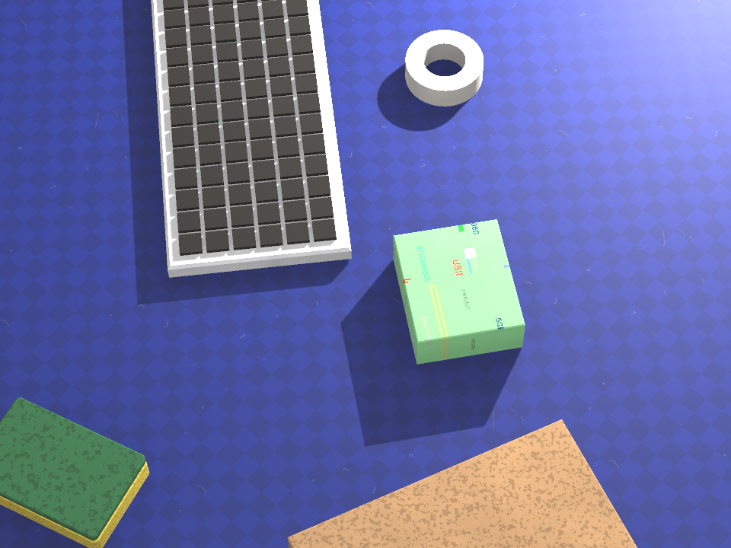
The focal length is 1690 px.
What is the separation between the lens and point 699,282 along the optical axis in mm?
1191

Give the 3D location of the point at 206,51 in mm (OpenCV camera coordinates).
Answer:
(-121, -170, 1287)

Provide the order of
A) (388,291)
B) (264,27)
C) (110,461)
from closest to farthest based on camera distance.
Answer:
(110,461), (388,291), (264,27)

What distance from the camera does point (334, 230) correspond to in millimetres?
1198

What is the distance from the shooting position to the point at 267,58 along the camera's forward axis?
128.6 centimetres

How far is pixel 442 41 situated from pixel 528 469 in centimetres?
39.4

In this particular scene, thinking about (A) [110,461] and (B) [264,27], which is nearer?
(A) [110,461]

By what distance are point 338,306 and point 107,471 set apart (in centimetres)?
20.3

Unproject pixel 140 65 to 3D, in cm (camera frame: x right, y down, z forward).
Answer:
(-17.3, -16.1, 130.2)

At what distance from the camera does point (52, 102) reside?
128.4 centimetres

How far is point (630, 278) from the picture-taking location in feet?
3.915

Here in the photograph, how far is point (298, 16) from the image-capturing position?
1308mm

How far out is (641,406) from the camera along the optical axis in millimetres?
1139

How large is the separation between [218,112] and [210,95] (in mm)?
15

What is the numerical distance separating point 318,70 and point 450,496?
39.7 centimetres

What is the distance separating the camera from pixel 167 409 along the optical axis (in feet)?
3.752

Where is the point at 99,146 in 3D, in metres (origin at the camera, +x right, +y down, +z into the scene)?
(-0.199, -0.095, 1.262)

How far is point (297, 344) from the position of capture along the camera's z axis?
3.835ft

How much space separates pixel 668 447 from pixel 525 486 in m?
0.145

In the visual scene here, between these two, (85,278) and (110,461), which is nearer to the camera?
(110,461)

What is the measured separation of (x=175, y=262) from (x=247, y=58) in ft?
0.616

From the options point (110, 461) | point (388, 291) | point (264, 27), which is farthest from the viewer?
point (264, 27)
